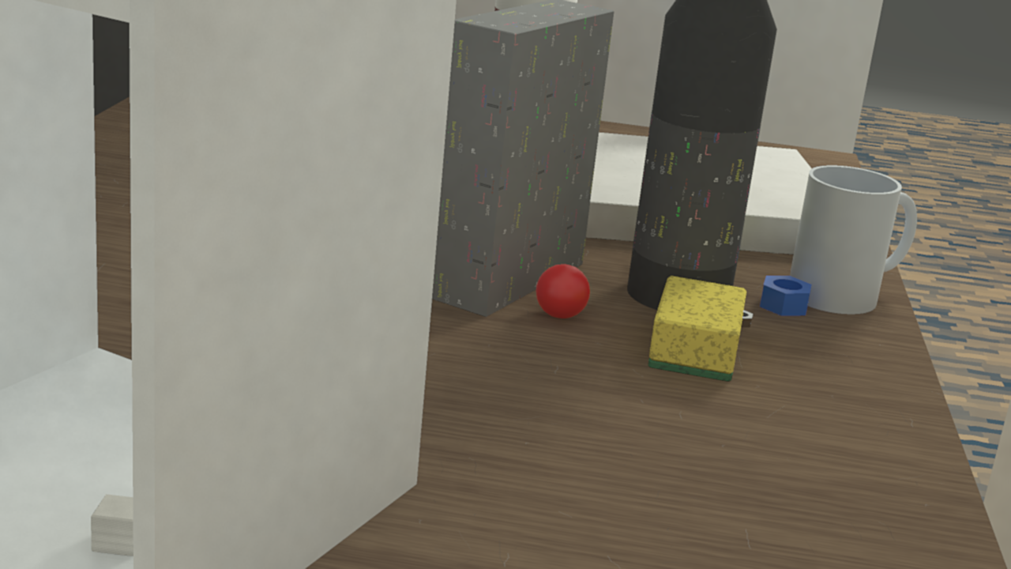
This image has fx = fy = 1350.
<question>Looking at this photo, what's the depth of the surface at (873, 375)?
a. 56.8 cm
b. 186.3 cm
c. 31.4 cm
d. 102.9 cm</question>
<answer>d. 102.9 cm</answer>
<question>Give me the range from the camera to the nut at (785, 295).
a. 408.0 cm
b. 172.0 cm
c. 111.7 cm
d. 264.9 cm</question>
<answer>c. 111.7 cm</answer>
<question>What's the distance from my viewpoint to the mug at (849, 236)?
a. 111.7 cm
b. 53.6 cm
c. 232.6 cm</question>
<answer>a. 111.7 cm</answer>
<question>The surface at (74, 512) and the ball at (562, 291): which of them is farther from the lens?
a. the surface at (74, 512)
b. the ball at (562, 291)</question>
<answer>b. the ball at (562, 291)</answer>
